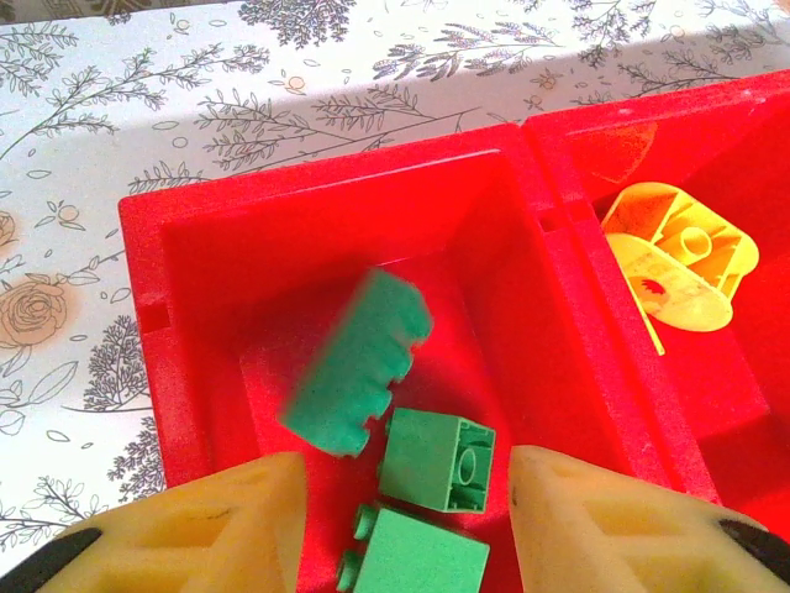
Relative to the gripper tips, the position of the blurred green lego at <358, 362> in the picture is higher.
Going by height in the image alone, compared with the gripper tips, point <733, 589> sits lower.
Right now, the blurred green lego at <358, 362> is 6.8 cm from the gripper tips.
